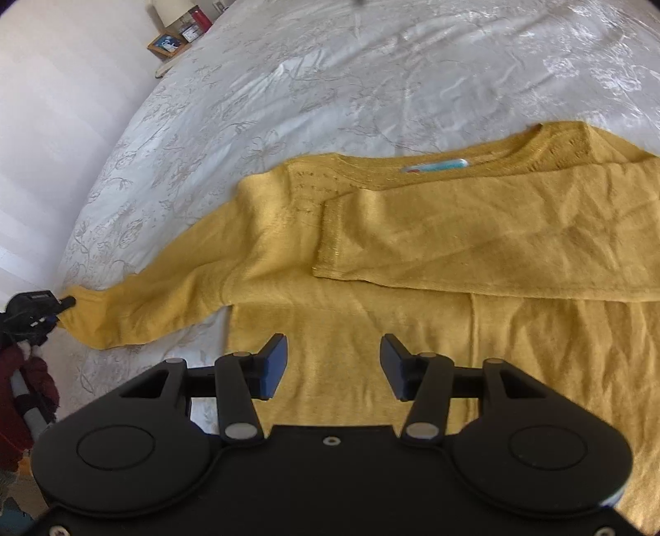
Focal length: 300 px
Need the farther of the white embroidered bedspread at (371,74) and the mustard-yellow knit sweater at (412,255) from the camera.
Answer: white embroidered bedspread
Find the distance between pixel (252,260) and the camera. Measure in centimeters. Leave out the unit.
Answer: 27.1
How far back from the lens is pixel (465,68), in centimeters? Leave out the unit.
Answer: 29.4
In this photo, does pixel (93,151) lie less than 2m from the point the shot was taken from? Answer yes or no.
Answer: yes
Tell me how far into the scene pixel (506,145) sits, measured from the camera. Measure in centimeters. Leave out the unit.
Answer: 23.5
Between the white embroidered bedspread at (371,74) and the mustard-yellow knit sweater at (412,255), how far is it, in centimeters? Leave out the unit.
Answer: 28.1
